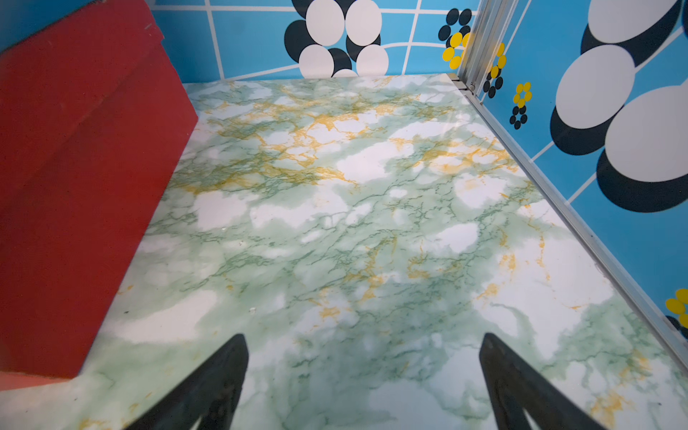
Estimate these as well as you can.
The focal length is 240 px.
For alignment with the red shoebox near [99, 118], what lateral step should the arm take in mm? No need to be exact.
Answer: left 168
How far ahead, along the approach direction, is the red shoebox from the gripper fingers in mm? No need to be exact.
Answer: 99
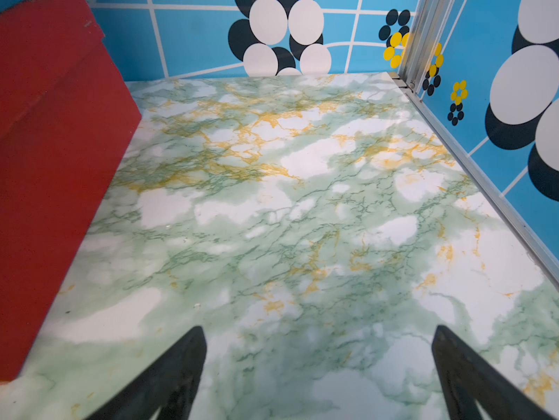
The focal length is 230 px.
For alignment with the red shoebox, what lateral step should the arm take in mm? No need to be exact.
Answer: left 179
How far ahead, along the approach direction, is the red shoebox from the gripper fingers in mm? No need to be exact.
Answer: 103
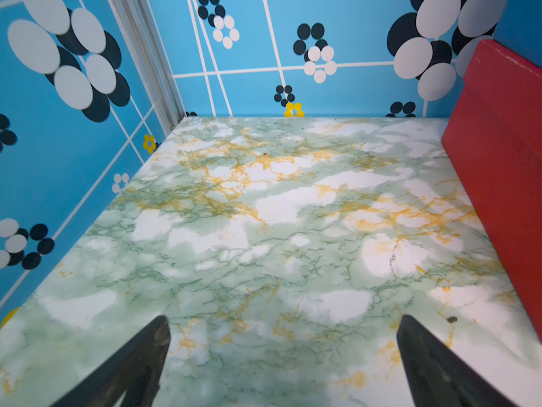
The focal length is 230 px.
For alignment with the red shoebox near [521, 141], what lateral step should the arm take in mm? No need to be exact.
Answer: right 194
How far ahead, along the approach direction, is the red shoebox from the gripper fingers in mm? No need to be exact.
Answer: 123
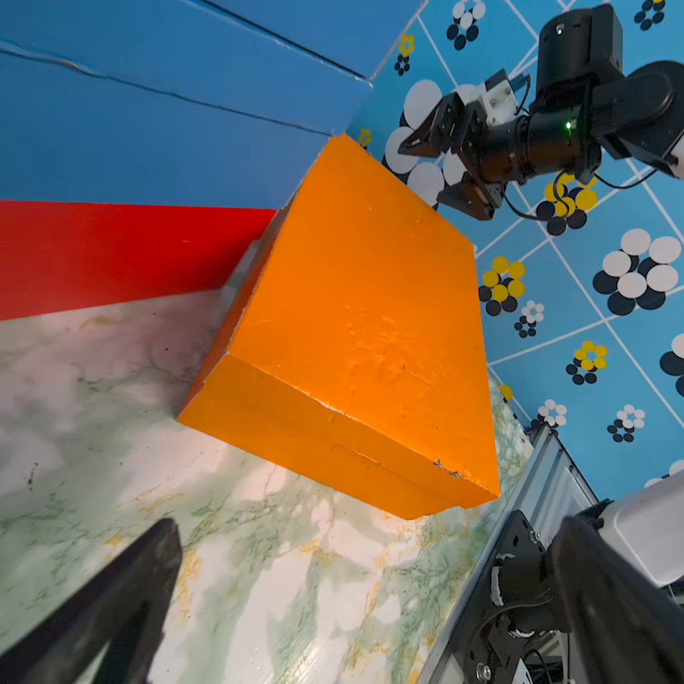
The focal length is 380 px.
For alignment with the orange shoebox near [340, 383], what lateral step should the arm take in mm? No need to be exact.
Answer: left 15
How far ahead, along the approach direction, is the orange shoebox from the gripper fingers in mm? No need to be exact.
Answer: 168
